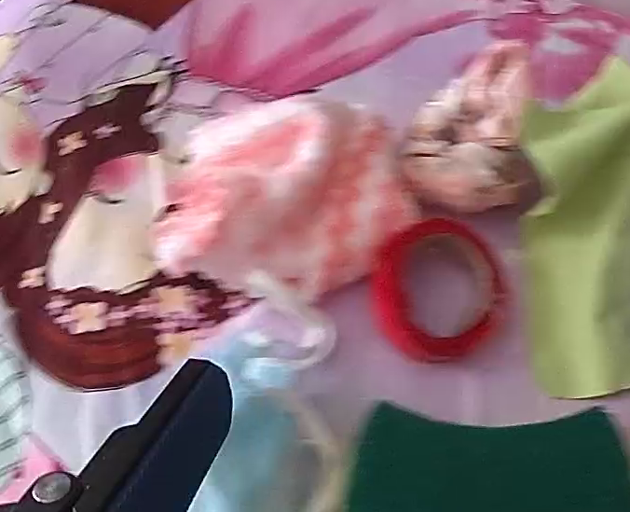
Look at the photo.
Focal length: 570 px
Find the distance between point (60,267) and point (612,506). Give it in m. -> 0.25 m
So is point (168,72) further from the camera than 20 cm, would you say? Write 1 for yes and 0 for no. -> 1
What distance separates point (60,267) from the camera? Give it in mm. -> 261 mm
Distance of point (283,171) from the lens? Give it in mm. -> 226 mm
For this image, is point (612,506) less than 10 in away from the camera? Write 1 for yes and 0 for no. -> 1
